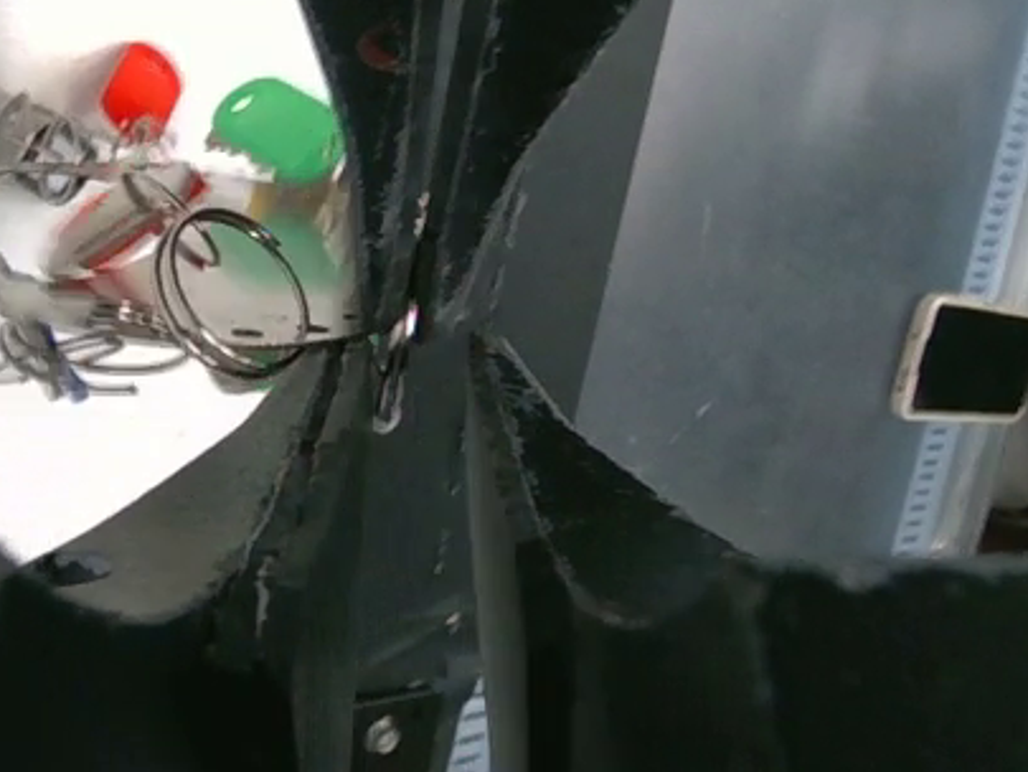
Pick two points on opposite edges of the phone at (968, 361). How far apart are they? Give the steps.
True size ≈ 7.8 cm
Edge pixels: (955, 419), (982, 303)
Size in the image = √((982 − 955)² + (419 − 303)²) = 119 px
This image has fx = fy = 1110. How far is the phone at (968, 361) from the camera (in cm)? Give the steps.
Depth = focal length × true size ÷ size in the image = 1110 × 7.8 ÷ 119 = 72.8 cm
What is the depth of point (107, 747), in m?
0.050
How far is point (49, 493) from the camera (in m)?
0.370
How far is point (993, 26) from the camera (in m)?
0.665
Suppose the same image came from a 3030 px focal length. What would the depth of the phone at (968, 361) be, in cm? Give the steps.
Depth = focal length × true size ÷ size in the image = 3030 × 7.8 ÷ 119 = 198.6 cm
